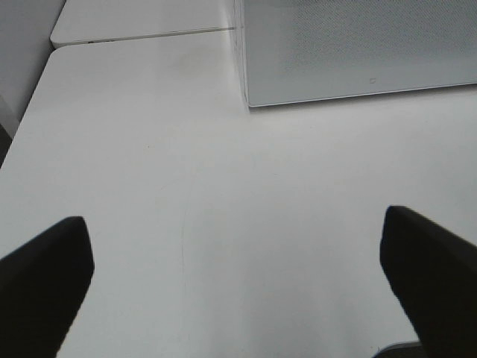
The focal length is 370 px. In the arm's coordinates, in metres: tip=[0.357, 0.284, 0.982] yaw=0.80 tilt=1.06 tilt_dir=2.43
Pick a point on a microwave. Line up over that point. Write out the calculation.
Microwave: at (303, 50)
Where the gripper would land: below the image
Gap right in the image ≈ 0.070 m
Gap up in the image ≈ 0.351 m
Image right, in the arm's axes = (cos(yaw), sin(yaw)) = (cos(0.80), sin(0.80)) = (0.697, 0.717)
Image up, in the arm's axes = (-sin(yaw), cos(yaw)) = (-0.717, 0.697)
Move = gap right × image right + gap up × image up = 0.070 × (0.697, 0.717) + 0.351 × (-0.717, 0.697) = (-0.203, 0.295) m
Goal = tip + move = (0.357, 0.284) + (-0.203, 0.295) = (0.154, 0.579) m
Distance to move = √((-0.203)² + 0.295²) = 0.358 m
Lined up before moving (within 0.02 m)? 0.358 ≥ 0.02, so no
